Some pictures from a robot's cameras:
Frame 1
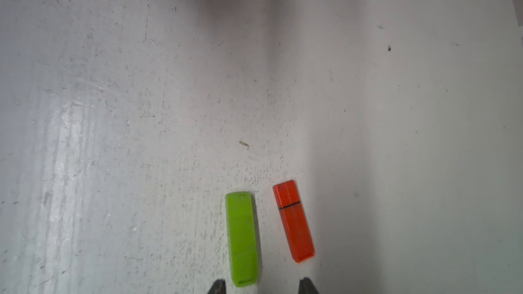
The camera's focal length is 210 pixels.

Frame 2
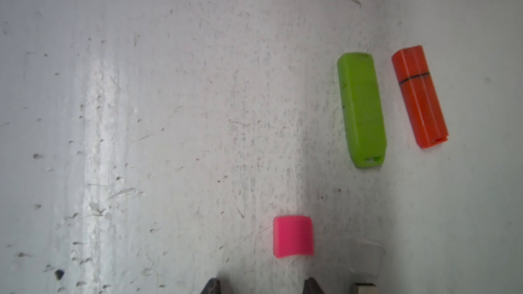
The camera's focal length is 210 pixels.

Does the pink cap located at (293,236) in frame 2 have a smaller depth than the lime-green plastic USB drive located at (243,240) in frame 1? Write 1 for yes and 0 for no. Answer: 1
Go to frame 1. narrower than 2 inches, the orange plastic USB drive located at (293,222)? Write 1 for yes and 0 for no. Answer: 1
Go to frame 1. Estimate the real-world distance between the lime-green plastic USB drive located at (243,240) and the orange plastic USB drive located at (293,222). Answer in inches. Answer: 1.5 inches
